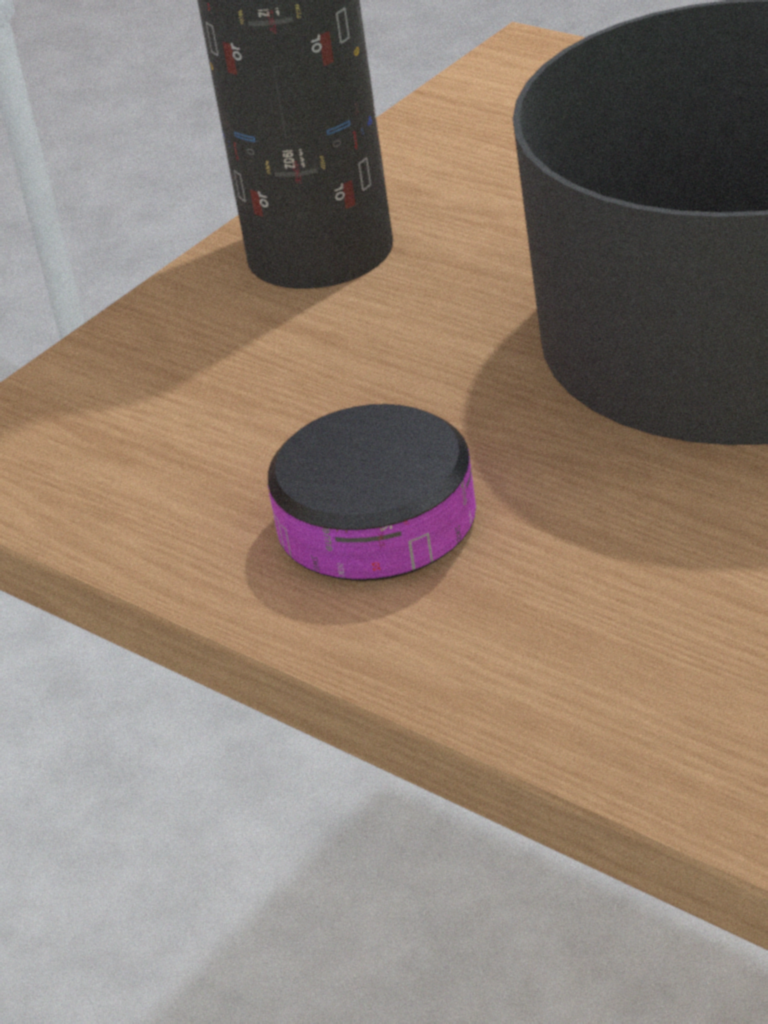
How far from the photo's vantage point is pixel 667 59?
1011 millimetres

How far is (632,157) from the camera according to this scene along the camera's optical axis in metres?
1.033

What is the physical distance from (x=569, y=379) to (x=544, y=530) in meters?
0.098

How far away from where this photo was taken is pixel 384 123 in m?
1.194

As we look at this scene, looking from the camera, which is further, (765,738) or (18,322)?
(18,322)

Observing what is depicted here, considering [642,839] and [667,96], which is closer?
[642,839]

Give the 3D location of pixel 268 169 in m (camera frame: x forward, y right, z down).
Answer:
(1.025, -0.056, -0.165)

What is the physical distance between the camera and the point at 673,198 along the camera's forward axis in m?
1.054

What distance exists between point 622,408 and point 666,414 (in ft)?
0.073

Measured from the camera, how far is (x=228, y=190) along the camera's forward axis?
251.1 centimetres

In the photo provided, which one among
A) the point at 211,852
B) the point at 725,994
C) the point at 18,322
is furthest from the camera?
the point at 18,322

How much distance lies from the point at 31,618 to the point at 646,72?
1.057 metres

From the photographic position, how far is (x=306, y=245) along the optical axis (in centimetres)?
104.7

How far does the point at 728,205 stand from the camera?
106.0cm

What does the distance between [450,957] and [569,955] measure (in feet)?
0.284

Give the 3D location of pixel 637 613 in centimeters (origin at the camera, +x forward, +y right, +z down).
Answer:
(83.8, 10.0, 4.0)

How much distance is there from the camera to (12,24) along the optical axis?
2972 mm

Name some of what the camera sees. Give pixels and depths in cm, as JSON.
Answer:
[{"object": "can", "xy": [372, 492], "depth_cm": 86.4}]
